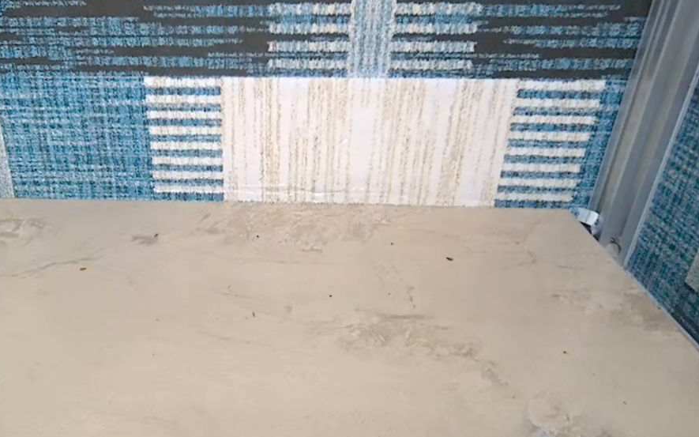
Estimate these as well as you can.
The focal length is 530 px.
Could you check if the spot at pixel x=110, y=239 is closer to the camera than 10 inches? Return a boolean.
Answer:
False
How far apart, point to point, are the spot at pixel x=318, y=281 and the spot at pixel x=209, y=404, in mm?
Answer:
143 millimeters
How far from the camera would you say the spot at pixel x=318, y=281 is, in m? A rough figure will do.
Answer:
0.40 meters
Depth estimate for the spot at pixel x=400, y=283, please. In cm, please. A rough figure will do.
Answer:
42 centimeters
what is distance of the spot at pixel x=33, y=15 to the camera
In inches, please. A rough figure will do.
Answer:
17 inches
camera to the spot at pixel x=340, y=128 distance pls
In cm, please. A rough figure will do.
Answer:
48 centimeters
